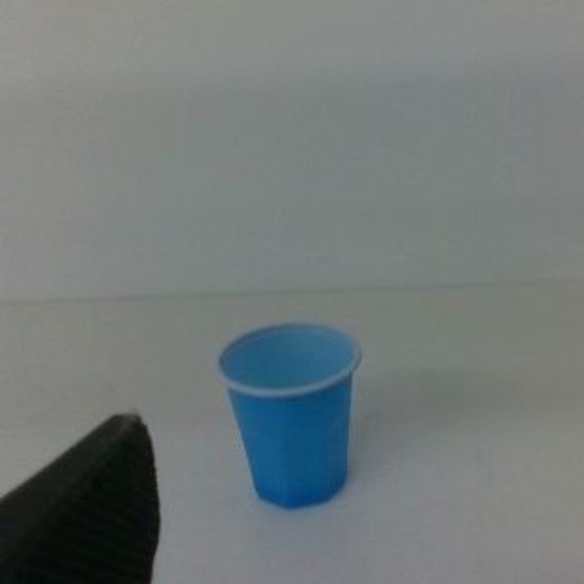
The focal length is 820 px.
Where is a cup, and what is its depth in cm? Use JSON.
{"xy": [286, 366], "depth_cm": 43.2}
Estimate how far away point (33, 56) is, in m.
0.59
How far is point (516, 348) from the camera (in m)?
0.56
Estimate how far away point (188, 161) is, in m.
0.62
